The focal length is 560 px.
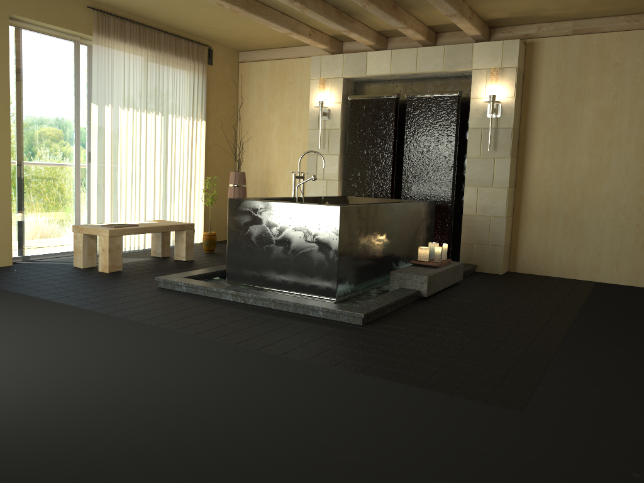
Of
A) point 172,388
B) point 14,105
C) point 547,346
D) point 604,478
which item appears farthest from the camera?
point 14,105

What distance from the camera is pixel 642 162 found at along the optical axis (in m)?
5.47

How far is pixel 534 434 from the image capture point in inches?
85.1

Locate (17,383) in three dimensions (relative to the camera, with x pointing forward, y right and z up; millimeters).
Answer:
(2457, -1342, -662)

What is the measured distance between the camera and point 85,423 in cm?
210

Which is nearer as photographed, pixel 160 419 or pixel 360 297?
pixel 160 419

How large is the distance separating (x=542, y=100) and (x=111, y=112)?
462 centimetres

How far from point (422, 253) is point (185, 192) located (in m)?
3.46

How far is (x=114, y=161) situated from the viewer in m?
6.14

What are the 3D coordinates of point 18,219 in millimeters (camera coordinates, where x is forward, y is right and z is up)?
(5471, -2977, 130)

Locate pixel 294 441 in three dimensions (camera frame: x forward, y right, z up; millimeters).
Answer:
(2024, -99, -758)

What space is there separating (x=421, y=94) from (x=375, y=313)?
3.28 m

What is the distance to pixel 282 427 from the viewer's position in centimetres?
214

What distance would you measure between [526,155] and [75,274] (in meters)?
4.68

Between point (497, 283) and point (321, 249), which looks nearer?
point (321, 249)

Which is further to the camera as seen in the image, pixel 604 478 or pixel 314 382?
pixel 314 382

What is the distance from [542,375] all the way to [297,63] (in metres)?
5.61

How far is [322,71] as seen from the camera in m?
6.82

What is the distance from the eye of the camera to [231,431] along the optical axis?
209cm

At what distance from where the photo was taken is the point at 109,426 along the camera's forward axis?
209cm

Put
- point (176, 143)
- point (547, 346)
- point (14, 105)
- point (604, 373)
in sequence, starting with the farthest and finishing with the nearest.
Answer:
point (176, 143) → point (14, 105) → point (547, 346) → point (604, 373)

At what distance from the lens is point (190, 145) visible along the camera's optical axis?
23.4ft

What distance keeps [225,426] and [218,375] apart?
0.54 meters
